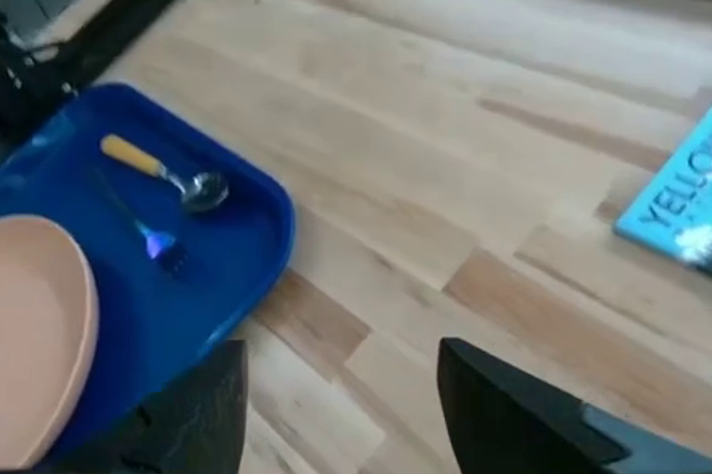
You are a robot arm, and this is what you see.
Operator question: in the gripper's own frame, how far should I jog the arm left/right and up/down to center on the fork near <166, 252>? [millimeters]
118 mm left and 77 mm down
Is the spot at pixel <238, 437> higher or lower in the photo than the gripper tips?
lower
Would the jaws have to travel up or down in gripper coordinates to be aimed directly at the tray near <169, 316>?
down
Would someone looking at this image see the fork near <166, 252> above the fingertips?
yes
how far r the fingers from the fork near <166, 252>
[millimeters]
~329 mm
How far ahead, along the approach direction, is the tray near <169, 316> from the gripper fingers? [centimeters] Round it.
~26 cm
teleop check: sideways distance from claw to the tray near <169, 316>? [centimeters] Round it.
11 cm left
